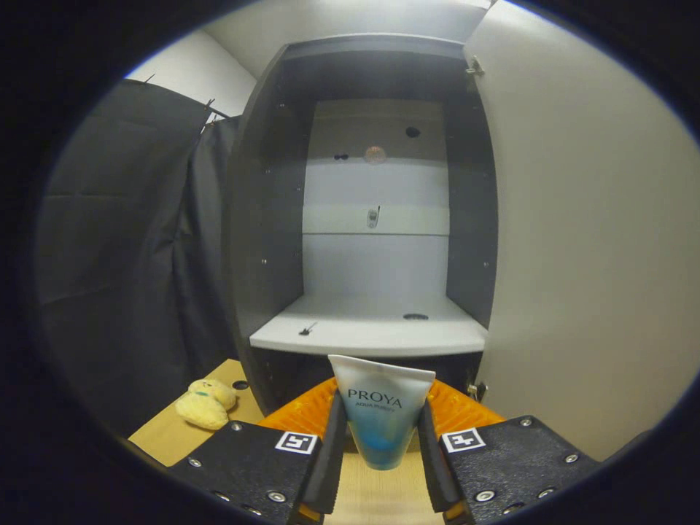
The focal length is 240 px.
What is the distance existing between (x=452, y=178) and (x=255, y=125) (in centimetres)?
42.6

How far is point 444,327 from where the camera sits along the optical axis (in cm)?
33.2

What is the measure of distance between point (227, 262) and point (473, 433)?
0.300 metres

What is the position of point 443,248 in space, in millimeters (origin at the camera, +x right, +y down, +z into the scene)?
(215, -39, 522)

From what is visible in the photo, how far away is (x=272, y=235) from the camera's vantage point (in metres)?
0.396

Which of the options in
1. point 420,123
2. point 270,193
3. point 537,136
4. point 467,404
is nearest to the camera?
point 467,404

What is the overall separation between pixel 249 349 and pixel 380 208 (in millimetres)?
423

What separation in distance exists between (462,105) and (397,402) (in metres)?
0.559

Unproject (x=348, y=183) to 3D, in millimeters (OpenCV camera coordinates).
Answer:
(-7, -214, 538)

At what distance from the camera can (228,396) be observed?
1.520 ft

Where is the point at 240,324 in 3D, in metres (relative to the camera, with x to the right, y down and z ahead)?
(-0.148, 0.091, 0.286)

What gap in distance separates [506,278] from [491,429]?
23.0 centimetres

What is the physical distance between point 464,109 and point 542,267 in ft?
1.333

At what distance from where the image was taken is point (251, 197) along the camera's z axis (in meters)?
0.315

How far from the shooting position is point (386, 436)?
0.329 ft

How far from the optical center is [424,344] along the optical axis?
273mm

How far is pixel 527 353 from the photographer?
0.174 metres

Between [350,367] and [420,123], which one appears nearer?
[350,367]

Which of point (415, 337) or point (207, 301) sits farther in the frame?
point (207, 301)

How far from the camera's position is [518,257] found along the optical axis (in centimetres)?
21.3

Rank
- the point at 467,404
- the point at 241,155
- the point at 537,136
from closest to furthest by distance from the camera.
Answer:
1. the point at 467,404
2. the point at 537,136
3. the point at 241,155

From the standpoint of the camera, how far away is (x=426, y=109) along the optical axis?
507mm
